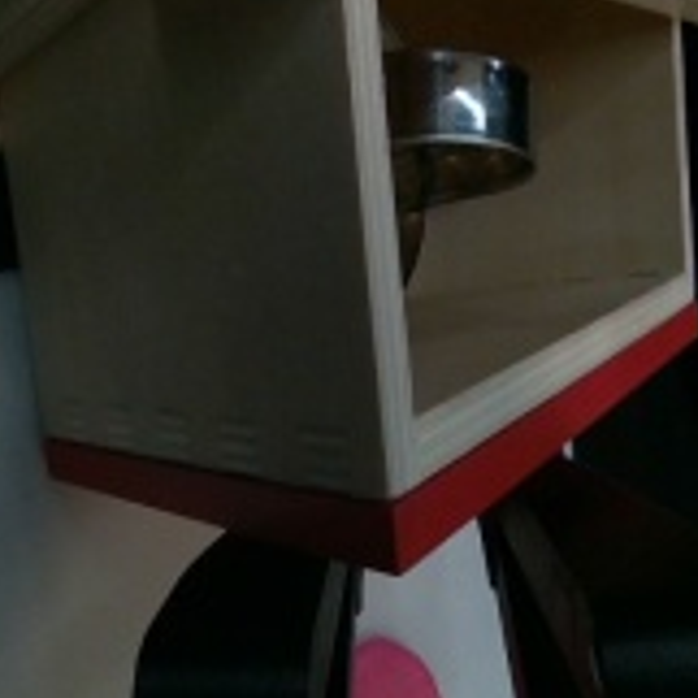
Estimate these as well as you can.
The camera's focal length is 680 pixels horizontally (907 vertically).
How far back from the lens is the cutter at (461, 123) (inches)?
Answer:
5.0 inches or so.
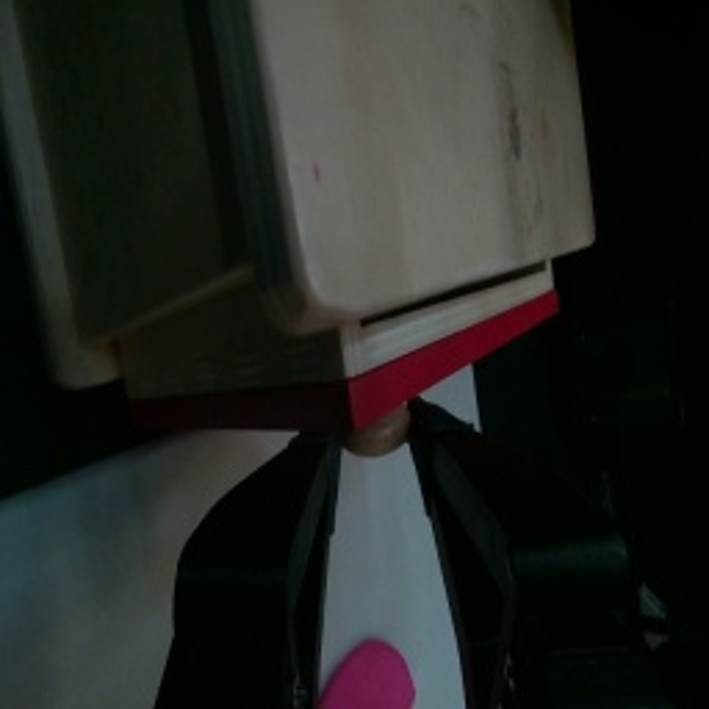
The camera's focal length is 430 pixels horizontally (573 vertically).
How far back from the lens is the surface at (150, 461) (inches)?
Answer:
5.7 inches or so.
